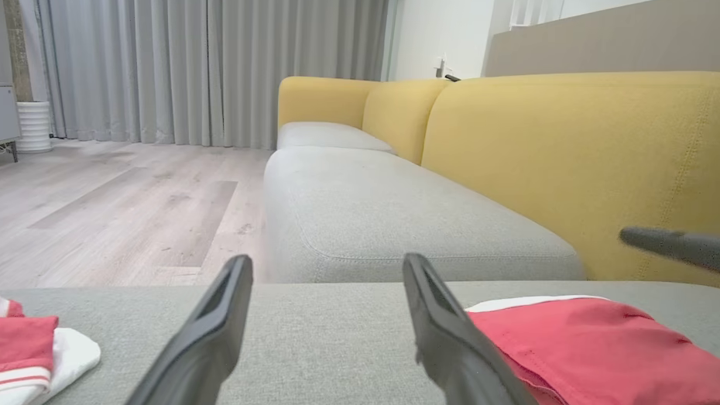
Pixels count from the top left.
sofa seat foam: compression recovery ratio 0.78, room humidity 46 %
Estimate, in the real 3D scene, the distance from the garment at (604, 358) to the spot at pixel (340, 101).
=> 2.72 m.
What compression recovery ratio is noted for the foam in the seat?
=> The foam's compression recovery ratio is given as 0.78.
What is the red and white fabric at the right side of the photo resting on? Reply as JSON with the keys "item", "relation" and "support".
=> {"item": "red and white fabric", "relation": "on", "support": "grey sofa seat"}
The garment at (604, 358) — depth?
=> 0.26 m.
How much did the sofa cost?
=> Can't tell from the photo.
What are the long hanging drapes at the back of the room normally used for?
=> Blocking light and giving privacy.
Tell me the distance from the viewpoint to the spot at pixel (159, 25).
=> 3.18 m.
